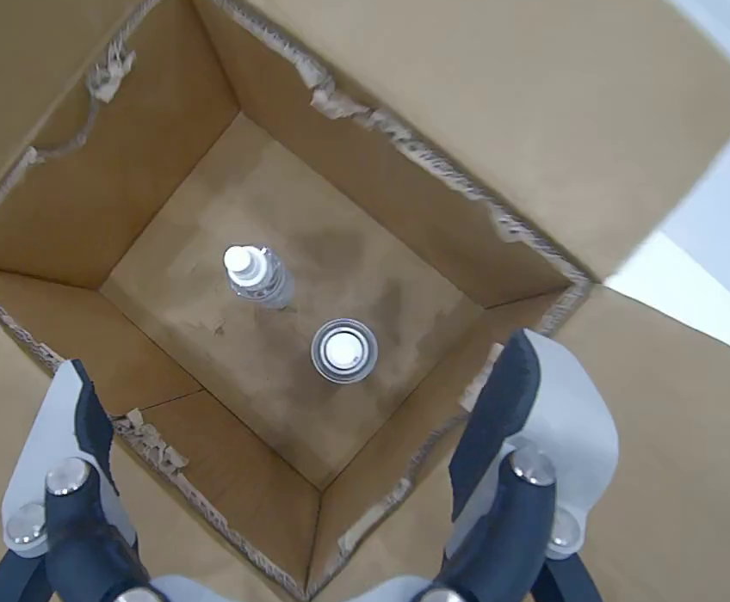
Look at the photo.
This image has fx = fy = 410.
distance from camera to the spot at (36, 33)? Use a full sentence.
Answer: In this image, the depth of the spot at (36, 33) is roughly 19.5 cm.
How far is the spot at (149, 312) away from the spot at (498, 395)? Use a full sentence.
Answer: Taking depth into account, the spot at (149, 312) and the spot at (498, 395) are 35.4 cm apart.
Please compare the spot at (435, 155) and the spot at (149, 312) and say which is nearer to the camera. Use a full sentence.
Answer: The nearer to the camera, of the spot at (435, 155) and the spot at (149, 312), is the spot at (435, 155).
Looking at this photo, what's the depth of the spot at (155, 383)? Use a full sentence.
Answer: From where the picture was taken, the spot at (155, 383) is about 29.3 cm away.
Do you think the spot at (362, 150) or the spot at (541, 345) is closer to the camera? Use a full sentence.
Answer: Of the spot at (362, 150) and the spot at (541, 345), the lower depth value goes to the spot at (541, 345).
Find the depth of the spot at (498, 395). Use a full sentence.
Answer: The picture puts the spot at (498, 395) at a depth of 9.7 cm.
